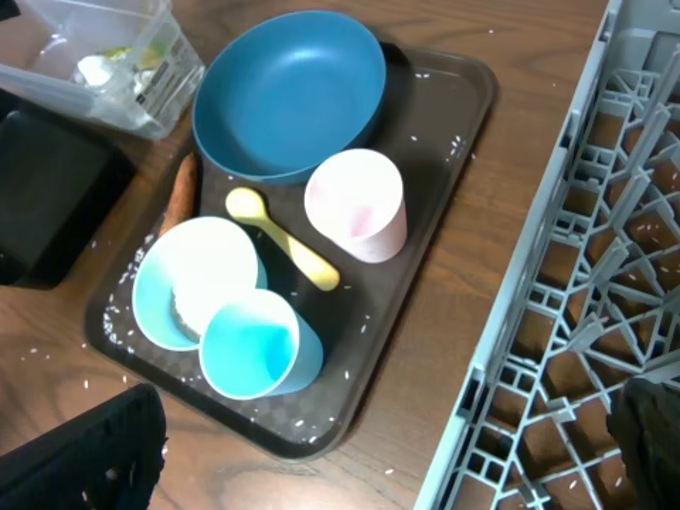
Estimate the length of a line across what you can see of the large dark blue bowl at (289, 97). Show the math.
Physical size ≈ 20.3 cm
Opposite edges: (202, 153), (377, 41)
Size in the image = √((377 − 202)² + (153 − 41)²) = 208 px
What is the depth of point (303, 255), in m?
0.427
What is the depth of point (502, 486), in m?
0.322
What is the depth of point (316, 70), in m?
0.508
